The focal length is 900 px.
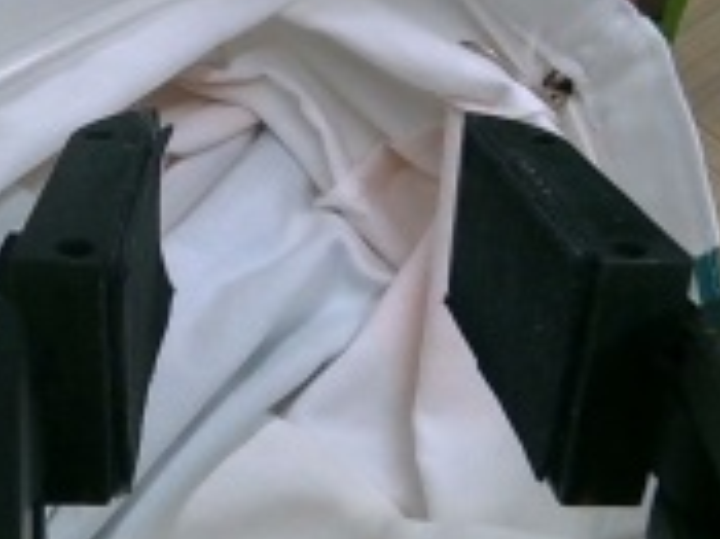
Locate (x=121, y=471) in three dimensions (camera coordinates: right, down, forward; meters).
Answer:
(-0.023, 0.019, 0.085)

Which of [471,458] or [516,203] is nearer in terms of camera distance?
[516,203]

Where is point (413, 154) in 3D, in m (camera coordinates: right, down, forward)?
(0.016, -0.037, 0.286)

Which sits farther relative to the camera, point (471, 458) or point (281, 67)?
point (281, 67)

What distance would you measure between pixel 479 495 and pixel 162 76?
13.8cm

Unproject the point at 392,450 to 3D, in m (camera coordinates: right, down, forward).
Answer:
(0.008, 0.048, 0.245)

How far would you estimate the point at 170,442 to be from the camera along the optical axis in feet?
0.728

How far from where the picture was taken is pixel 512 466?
0.781ft

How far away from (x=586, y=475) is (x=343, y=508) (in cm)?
14.9

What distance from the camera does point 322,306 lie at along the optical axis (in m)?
0.257

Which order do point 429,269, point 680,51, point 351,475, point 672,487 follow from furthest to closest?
point 680,51 → point 429,269 → point 351,475 → point 672,487

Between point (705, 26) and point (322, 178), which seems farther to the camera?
point (705, 26)

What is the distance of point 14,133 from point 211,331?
0.073m

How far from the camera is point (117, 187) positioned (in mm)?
89

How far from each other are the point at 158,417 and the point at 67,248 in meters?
0.150

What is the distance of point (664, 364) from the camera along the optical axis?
8.4 cm

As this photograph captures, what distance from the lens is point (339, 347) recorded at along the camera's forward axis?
25.0 centimetres

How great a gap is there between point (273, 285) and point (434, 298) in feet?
0.144

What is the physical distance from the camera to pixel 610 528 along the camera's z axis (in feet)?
0.631

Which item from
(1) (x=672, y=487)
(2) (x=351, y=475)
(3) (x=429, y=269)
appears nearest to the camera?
(1) (x=672, y=487)

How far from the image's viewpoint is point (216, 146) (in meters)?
0.282

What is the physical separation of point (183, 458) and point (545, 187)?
15.3 cm

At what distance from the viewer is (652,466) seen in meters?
0.089
